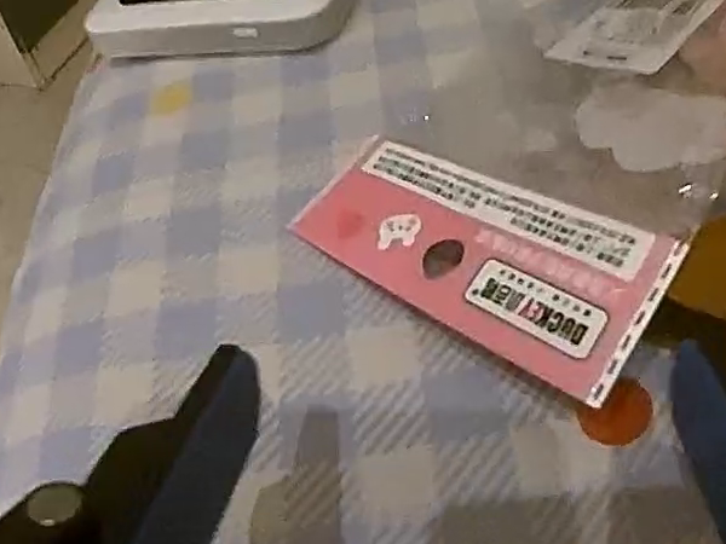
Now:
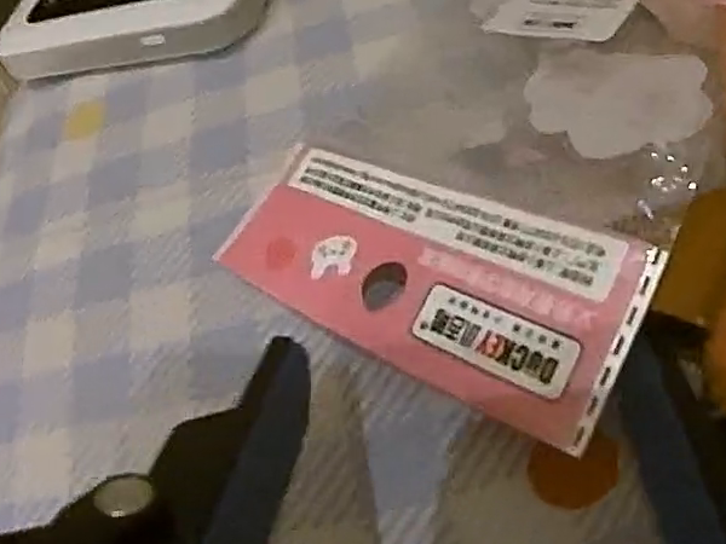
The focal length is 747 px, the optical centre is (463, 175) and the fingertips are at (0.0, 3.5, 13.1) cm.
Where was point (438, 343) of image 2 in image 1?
[486, 307]
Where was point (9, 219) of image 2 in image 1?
[93, 179]
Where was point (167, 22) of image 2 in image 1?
[260, 17]
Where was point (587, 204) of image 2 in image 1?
[623, 204]
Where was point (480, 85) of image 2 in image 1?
[538, 103]
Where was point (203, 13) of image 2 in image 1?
[295, 13]
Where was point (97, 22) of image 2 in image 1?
[191, 10]
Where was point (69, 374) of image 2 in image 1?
[154, 315]
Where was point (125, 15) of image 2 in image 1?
[218, 6]
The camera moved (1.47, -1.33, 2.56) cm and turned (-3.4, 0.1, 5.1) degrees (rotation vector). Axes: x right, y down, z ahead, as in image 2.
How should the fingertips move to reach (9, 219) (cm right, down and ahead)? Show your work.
Match in image 1: (93, 179)
Lens distortion: too large to triangulate
Depth by eye ≈ 18.0 cm
Right of the camera ≈ -12.6 cm
Down from the camera ≈ 1.2 cm
Offset = (right, down, depth) - fingertips = (-12.6, 1.2, 18.0) - (0.0, 3.5, 13.1) = (-12.6, -2.3, 4.9) cm
Between the fingers? no
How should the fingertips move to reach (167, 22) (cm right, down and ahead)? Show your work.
Match in image 1: (260, 17)
Lens distortion: too large to triangulate
Depth by eye ≈ 19.6 cm
Right of the camera ≈ -8.3 cm
Down from the camera ≈ -4.3 cm
Offset = (right, down, depth) - fingertips = (-8.3, -4.3, 19.6) - (0.0, 3.5, 13.1) = (-8.3, -7.8, 6.5) cm
Between the fingers? no
